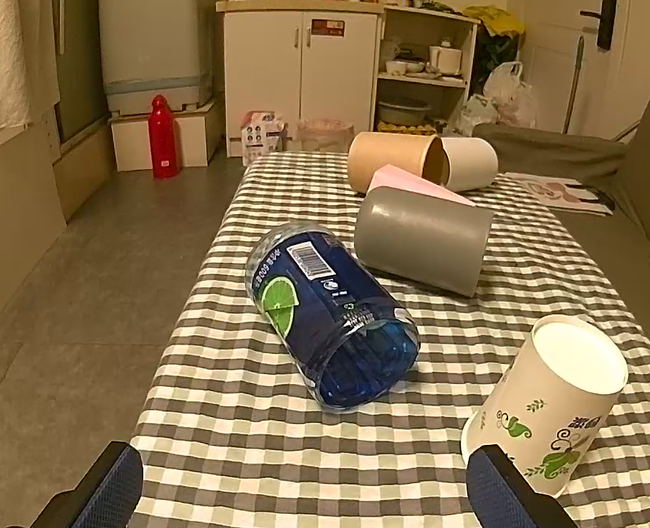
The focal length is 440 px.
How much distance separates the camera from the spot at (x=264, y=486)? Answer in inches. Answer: 7.6 inches or so.
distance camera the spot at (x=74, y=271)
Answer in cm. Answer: Its depth is about 124.1 centimetres.
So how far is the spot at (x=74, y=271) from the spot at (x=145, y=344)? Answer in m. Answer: About 0.471 metres apart.
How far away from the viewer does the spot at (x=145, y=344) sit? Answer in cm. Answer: Maybe 99.3 centimetres.
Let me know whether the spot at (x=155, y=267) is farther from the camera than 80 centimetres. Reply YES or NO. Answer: YES
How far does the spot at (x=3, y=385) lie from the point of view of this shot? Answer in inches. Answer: It's roughly 32.4 inches from the lens.
